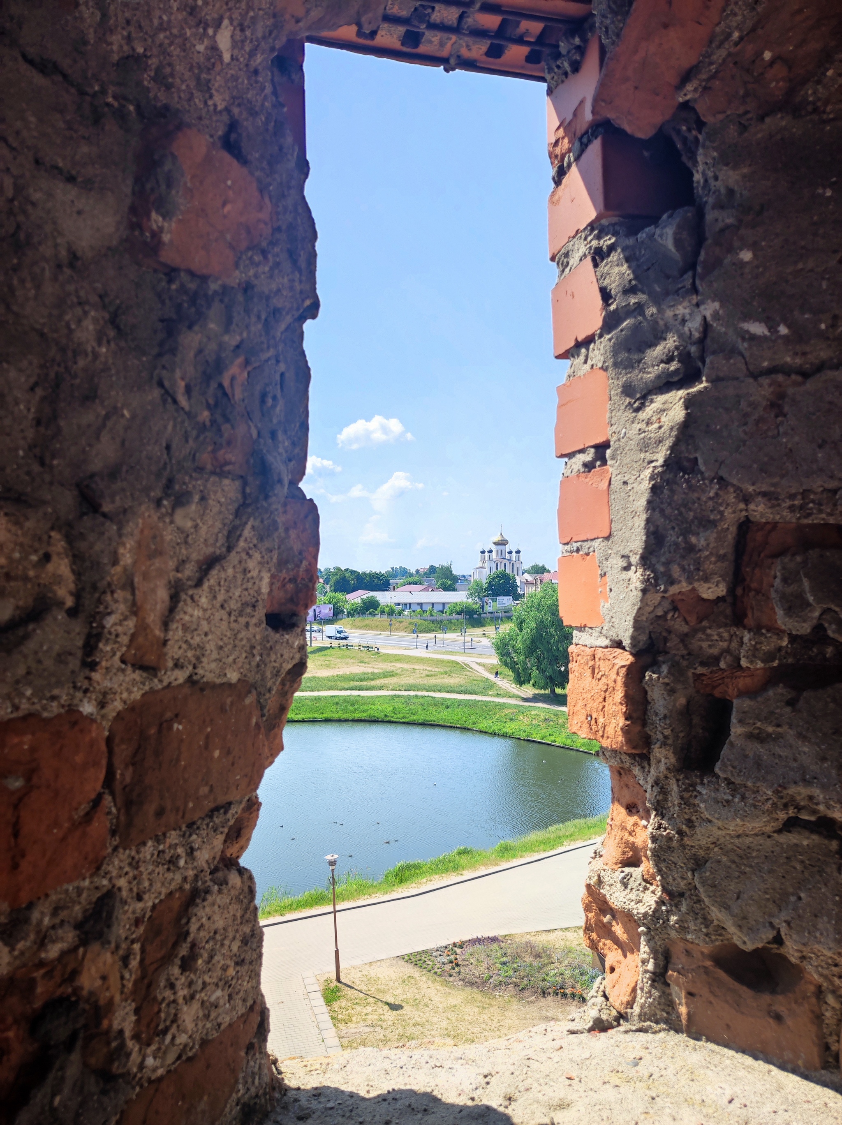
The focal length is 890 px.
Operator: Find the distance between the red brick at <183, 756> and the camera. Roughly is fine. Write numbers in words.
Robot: six hundred ninety-eight millimetres
